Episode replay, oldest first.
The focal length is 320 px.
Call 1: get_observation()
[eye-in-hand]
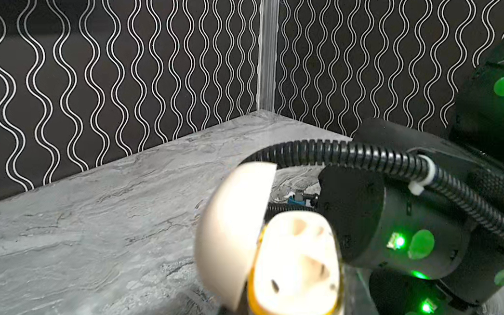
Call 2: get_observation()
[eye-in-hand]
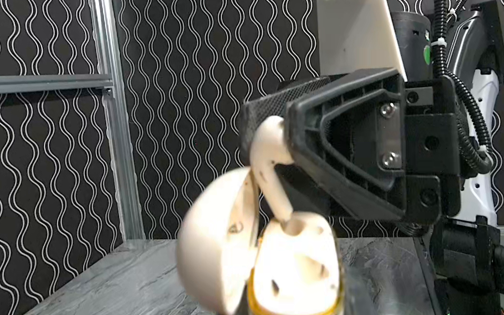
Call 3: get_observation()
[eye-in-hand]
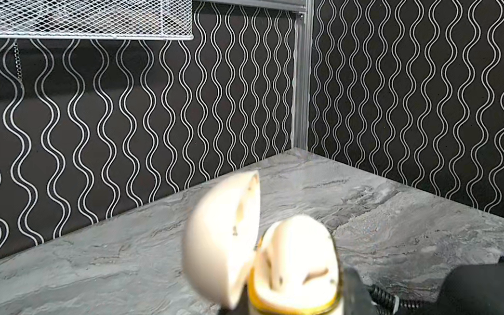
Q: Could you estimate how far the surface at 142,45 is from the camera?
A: 647 mm.
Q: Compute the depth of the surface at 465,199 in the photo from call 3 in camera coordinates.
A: 687 mm.
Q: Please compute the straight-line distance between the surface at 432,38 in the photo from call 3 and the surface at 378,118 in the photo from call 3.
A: 230 mm.
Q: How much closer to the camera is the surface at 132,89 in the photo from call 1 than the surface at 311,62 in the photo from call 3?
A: 263 mm.
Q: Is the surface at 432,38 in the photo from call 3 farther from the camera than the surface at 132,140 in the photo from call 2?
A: No.
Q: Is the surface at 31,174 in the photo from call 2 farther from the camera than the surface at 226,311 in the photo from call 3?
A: Yes.
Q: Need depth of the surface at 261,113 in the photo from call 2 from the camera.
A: 108 mm.
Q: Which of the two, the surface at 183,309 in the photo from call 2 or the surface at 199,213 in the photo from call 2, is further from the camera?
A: The surface at 183,309 in the photo from call 2.
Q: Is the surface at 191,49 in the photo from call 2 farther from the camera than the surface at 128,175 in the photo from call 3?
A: Yes.
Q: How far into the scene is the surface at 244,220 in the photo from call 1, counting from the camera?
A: 83 mm.
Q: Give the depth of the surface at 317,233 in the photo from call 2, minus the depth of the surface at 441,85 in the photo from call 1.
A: -539 mm.
